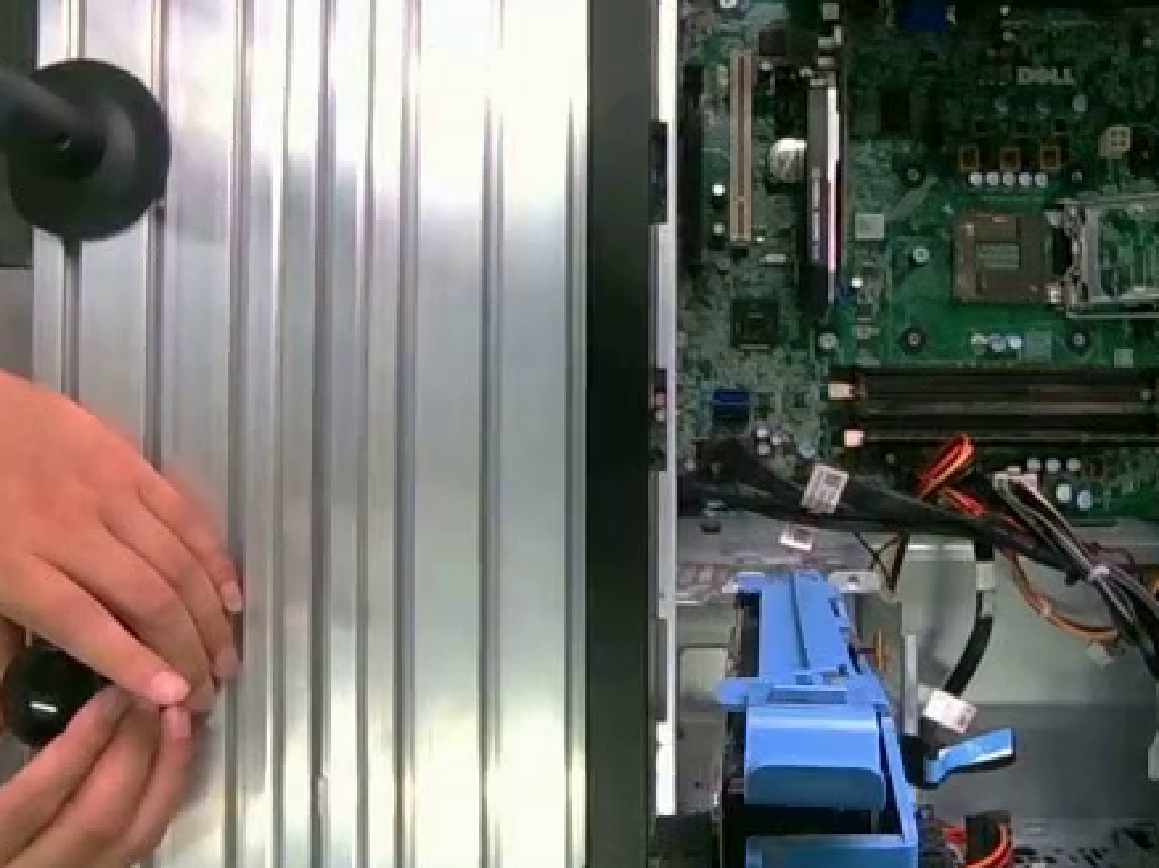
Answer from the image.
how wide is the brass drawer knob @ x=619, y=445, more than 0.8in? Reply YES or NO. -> I can't answer that: there isn't a brass drawer knob in the photo.
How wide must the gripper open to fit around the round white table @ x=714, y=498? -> I'd need a view that shows the round white table, and this one doesn't.
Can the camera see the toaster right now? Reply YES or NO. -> NO.
